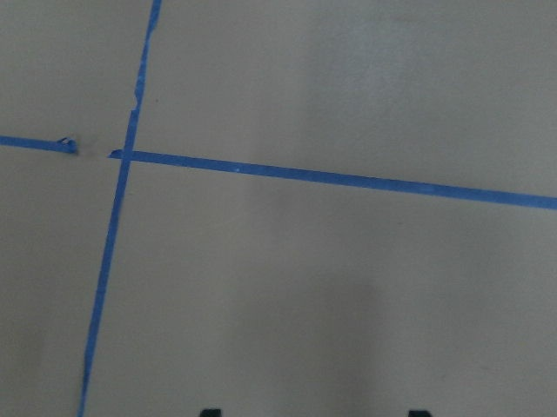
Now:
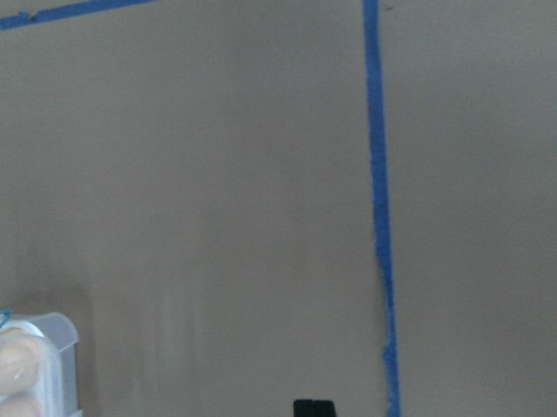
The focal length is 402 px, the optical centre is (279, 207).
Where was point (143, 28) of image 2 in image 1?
out of view
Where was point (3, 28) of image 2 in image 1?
out of view
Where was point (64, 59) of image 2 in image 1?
out of view
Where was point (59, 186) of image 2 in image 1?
out of view
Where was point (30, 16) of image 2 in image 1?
out of view
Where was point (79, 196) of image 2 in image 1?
out of view
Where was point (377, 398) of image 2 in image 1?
out of view
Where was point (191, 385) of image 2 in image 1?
out of view
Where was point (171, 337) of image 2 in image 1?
out of view
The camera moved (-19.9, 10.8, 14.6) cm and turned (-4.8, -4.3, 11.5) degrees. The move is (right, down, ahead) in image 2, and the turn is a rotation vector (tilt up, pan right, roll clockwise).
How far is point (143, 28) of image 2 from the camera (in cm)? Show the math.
Same point in image 1: out of view, so can't triangulate
Depth: about 29.8 cm
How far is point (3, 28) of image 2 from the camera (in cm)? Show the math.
Same point in image 1: out of view, so can't triangulate
Depth: about 32.7 cm
